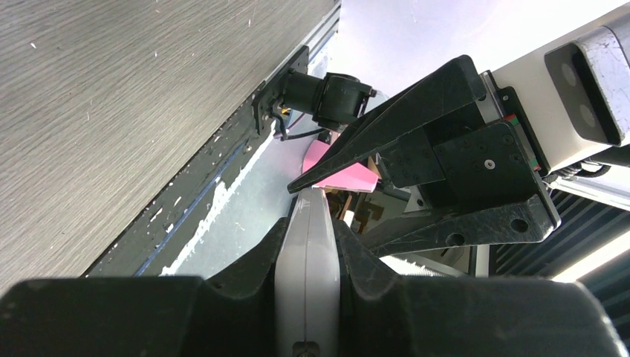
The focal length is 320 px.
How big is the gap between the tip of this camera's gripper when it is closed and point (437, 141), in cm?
8.1

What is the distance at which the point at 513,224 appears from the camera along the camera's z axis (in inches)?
6.28

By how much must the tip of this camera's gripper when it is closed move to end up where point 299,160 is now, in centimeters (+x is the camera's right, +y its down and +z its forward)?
(-3.8, -6.7, 67.3)

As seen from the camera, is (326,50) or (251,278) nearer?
(251,278)

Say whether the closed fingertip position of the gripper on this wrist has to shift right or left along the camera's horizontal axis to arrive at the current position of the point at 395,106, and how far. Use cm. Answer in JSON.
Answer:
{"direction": "right", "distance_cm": 4.4}

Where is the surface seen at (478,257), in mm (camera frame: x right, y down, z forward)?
(2431, 1163, 4733)

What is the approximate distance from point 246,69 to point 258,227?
361 millimetres

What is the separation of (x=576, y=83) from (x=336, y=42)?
28.13 inches

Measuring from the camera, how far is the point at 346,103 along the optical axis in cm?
49.7

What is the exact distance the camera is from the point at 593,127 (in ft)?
0.449

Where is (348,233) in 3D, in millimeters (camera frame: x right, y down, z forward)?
(11, 19, 112)

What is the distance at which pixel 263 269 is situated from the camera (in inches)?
3.14

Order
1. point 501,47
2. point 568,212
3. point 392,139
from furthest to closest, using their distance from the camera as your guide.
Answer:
1. point 568,212
2. point 501,47
3. point 392,139

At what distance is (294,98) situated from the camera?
532 mm

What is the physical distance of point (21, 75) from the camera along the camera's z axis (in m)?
0.180

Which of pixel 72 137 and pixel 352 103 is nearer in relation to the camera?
pixel 72 137

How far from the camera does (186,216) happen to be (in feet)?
1.298

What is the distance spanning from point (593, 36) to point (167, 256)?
413mm

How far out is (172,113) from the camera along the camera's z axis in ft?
1.022

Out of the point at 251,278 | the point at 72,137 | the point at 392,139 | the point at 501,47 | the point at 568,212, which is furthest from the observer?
the point at 568,212

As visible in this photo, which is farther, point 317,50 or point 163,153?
point 317,50

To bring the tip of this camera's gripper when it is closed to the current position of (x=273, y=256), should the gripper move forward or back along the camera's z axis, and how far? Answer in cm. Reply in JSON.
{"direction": "back", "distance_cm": 6.0}

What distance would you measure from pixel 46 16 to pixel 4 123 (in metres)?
0.065

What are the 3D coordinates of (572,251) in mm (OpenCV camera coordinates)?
(2569, 722, 3166)

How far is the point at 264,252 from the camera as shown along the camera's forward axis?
93 mm

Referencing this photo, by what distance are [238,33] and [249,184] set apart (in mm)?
259

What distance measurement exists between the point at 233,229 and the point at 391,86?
21.07 inches
